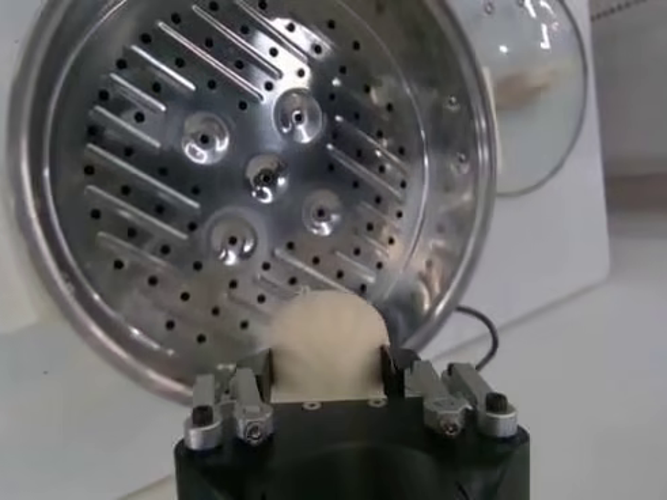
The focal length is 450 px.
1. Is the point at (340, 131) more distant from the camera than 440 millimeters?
No
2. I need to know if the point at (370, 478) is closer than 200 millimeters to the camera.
Yes
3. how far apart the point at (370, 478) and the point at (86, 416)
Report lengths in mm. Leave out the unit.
412
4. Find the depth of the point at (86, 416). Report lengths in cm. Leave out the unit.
43.0
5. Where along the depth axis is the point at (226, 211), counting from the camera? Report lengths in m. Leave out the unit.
0.318
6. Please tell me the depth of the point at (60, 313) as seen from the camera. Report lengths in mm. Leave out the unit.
220
